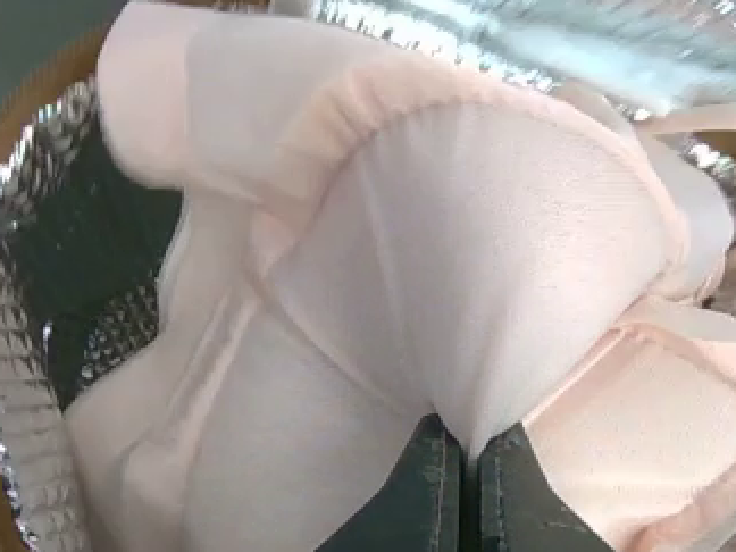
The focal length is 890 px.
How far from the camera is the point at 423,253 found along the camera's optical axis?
0.134m

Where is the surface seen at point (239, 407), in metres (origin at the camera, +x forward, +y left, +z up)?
(0.151, 0.021, -0.022)

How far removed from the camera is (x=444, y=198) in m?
0.134

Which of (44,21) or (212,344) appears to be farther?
(44,21)

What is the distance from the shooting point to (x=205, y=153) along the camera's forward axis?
15.1cm

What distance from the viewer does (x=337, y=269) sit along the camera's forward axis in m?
0.144

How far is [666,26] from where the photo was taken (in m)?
0.155

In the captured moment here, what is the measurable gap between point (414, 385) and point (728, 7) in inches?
3.33

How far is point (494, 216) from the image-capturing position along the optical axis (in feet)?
0.431

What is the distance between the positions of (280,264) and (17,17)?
0.712 ft

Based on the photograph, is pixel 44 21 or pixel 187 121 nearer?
pixel 187 121

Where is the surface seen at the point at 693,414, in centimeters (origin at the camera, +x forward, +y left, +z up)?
(15.0, -5.7, -2.4)

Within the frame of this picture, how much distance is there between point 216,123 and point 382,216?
33 millimetres

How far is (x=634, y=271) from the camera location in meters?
0.138

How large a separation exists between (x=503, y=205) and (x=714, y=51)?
0.057 meters

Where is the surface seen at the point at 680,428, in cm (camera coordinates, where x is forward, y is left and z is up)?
(15.0, -5.5, -2.7)

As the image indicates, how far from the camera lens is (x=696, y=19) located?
15.2 cm

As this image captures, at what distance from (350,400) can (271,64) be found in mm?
55

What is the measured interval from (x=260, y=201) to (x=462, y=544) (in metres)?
0.077

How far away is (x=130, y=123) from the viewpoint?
15.4cm
